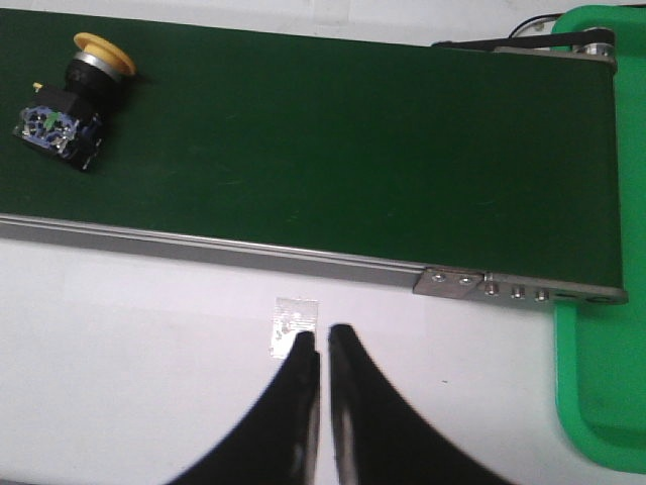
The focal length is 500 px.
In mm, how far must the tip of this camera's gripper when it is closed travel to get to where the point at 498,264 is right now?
196

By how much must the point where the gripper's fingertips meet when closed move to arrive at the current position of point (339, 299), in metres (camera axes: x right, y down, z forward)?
(0.011, 0.017, 0.236)

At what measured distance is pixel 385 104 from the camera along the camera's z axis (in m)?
0.319

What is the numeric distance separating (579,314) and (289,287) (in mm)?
200

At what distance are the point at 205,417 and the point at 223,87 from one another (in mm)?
217

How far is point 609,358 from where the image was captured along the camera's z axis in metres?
0.332

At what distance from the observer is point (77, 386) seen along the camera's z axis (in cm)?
33.7

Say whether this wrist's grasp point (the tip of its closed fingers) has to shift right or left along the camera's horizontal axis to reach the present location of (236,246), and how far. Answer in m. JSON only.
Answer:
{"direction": "left", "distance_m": 0.053}

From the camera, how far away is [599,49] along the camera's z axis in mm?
326

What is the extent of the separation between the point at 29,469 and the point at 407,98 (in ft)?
1.115

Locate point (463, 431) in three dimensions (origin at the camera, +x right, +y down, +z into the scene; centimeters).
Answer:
(9.3, 13.0, 32.4)

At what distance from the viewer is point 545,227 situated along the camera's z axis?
291 mm

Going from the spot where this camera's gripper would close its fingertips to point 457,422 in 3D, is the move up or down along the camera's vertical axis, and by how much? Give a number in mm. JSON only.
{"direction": "down", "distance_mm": 93}

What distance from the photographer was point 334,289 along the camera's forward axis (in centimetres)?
35.4

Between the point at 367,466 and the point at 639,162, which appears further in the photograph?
the point at 639,162

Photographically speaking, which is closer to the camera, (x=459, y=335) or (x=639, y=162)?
(x=459, y=335)

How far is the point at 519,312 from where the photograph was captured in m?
0.346

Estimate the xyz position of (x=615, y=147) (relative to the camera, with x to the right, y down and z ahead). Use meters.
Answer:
(0.180, -0.051, 0.306)

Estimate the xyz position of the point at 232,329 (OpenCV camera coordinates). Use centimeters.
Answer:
(-6.1, 6.9, 34.8)

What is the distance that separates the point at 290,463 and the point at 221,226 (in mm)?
242

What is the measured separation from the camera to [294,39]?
1.097 ft

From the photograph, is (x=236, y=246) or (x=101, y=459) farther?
(x=101, y=459)

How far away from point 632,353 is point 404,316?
0.151 meters

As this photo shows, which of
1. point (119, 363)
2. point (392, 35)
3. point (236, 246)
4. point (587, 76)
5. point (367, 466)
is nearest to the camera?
point (367, 466)

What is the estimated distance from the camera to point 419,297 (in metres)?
0.351

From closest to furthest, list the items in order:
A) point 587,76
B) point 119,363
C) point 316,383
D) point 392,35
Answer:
point 316,383 → point 587,76 → point 119,363 → point 392,35

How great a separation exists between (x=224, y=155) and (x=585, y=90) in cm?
23.1
